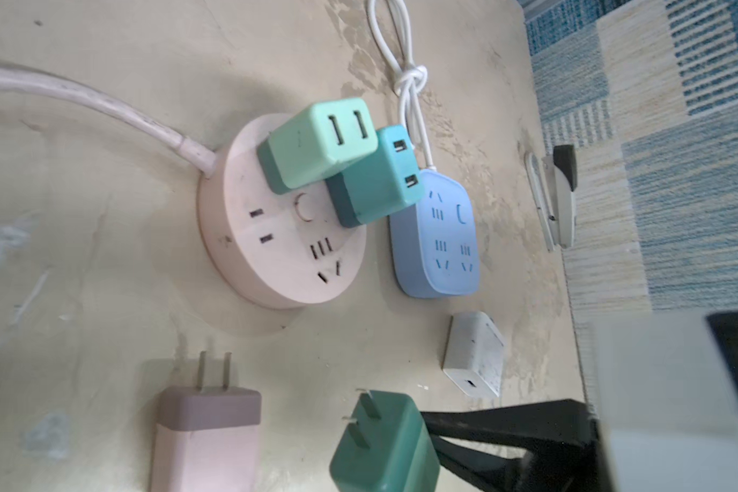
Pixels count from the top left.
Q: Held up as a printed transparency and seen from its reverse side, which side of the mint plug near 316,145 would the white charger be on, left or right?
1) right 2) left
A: 2
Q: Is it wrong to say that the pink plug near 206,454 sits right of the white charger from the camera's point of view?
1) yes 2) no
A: 1
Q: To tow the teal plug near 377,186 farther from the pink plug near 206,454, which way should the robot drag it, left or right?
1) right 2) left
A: 1
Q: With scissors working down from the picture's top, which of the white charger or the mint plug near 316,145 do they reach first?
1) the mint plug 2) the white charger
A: 1
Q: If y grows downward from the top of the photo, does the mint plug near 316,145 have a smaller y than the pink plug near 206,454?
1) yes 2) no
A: 1
